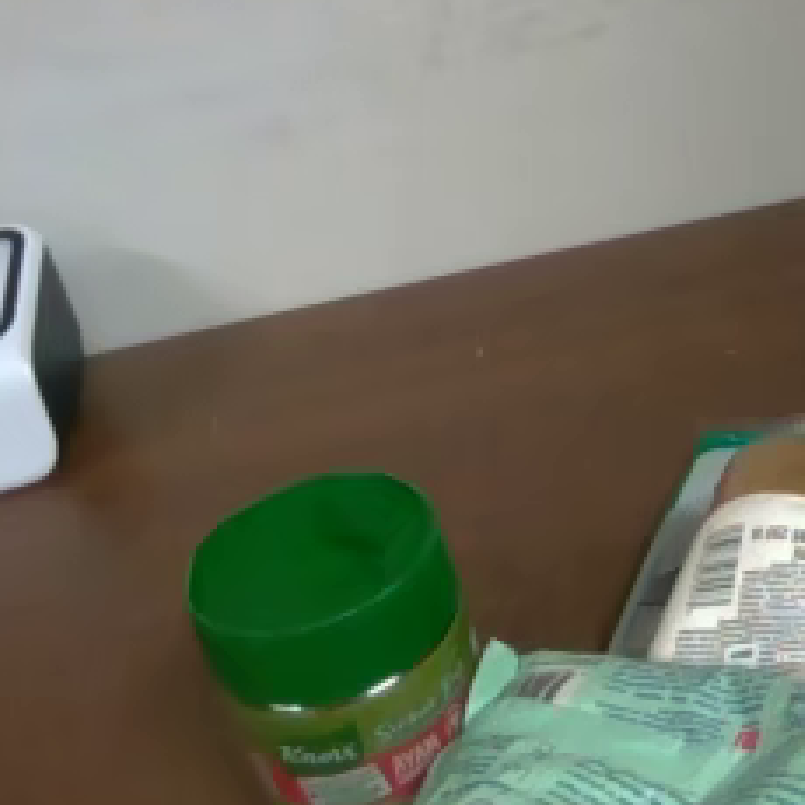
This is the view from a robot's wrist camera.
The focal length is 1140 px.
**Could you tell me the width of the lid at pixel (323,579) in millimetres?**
61 millimeters

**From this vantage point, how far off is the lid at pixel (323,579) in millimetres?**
273 millimeters

